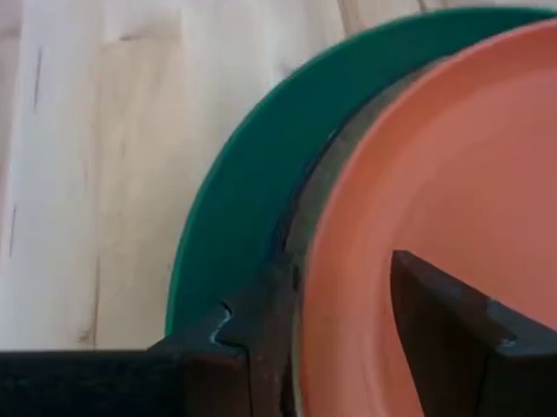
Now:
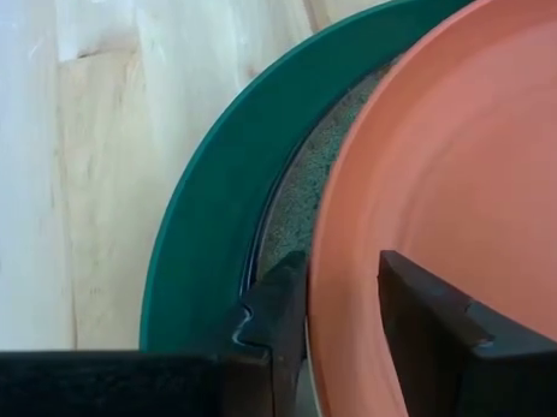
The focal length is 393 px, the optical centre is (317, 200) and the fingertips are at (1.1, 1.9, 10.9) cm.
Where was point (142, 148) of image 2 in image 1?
[177, 129]
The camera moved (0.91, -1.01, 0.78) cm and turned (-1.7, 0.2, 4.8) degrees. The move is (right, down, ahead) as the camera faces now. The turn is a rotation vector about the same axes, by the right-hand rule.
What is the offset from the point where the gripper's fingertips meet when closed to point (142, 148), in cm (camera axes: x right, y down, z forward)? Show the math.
Same point in image 1: (177, 129)
Lens distortion: small
Without the rotation = (177, 129) rotated by (1.7, -0.2, -4.8) degrees = (169, 129)
Shift in x = 169 - 142 = 27 px
Pixels from centre = 169 - 317 = -148 px
Depth = (focal length * move right - pixels from centre * move ahead) / shift = (393 * 0.91 - (-148) * 0.78) / 27 = (357.63 - (-115.44)) / 27 = 473.07 / 27 = 17.5 cm
Right of the camera = (x - centre x) * depth / focal length = (142 - 317) * 17.5 / 393 = -7.8 cm
Down from the camera = (y - centre y) * depth / focal length = (148 - 200) * 17.5 / 393 = -2.3 cm
Offset = (right, down, depth) - fingertips = (-7.8, -2.3, 17.5) - (1.1, 1.9, 10.9) = (-8.9, -4.2, 6.6) cm
Would the fingertips close on that exact spot? no
